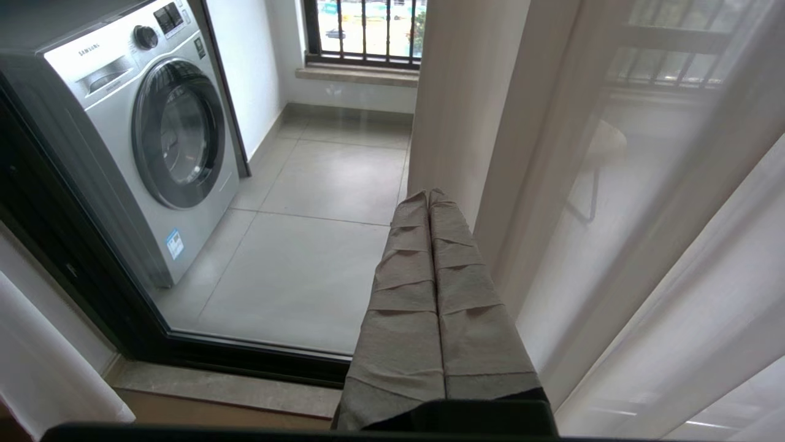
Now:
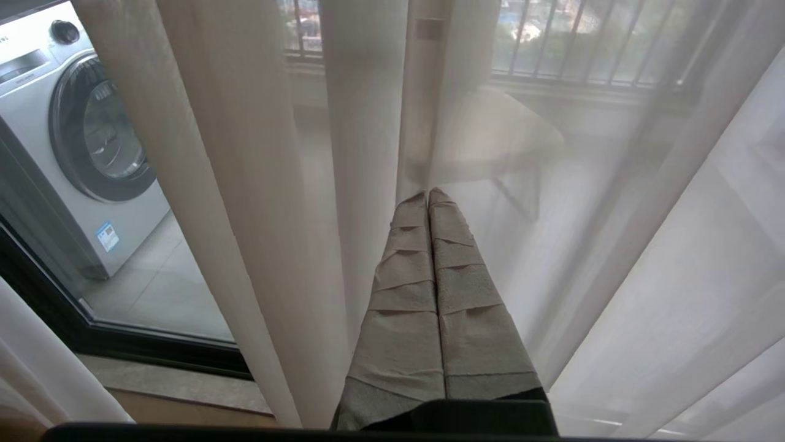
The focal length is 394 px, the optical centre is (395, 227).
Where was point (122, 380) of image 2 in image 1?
[206, 391]
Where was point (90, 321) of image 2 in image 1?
[168, 331]
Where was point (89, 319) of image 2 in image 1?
[167, 329]
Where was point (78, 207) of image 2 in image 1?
[153, 215]
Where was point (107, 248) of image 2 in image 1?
[173, 256]
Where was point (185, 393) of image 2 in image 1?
[273, 402]
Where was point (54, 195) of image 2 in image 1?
[133, 204]
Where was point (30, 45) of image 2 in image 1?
[116, 52]
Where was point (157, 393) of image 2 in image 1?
[244, 403]
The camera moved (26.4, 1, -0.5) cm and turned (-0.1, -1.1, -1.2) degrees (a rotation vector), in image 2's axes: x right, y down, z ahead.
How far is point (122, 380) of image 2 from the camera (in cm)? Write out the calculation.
In image 1: (206, 391)
Lens distortion: small
Without the rotation = (206, 391) rotated by (0.1, 1.1, 1.2) degrees = (212, 385)
Shift in x = 212 - 122 = 90 px
Pixels from centre = 212 - 395 = -183 px
Depth = (focal length * move right - pixels from centre * move ahead) / shift = (394 * 26.4 - (-183) * (-0.5)) / 90 = (10401.6 - 91.5) / 90 = 10310.1 / 90 = 114.6 cm
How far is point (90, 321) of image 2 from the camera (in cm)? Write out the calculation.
In image 1: (168, 331)
Lens distortion: small
Without the rotation = (168, 331) rotated by (0.1, 1.1, 1.2) degrees = (176, 325)
Shift in x = 176 - 90 = 86 px
Pixels from centre = 176 - 395 = -219 px
Depth = (focal length * move right - pixels from centre * move ahead) / shift = (394 * 26.4 - (-219) * (-0.5)) / 86 = (10401.6 - 109.5) / 86 = 10292.1 / 86 = 119.7 cm
